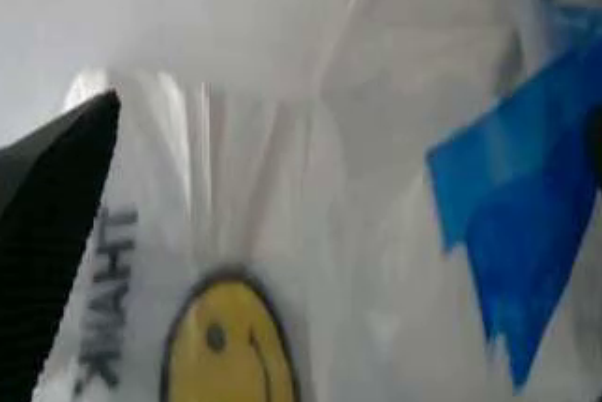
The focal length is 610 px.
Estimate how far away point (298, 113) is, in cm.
44.2
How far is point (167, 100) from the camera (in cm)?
41.1
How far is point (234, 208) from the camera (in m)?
0.420
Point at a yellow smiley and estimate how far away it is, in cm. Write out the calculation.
Pixel: (230, 391)
Endpoints: (161, 392), (298, 392)
Apparent size = 298 − 161 = 137 px
True size ≈ 8.5 cm
Depth = focal length × true size ÷ apparent size = 610 × 8.5 ÷ 137 = 37.8 cm
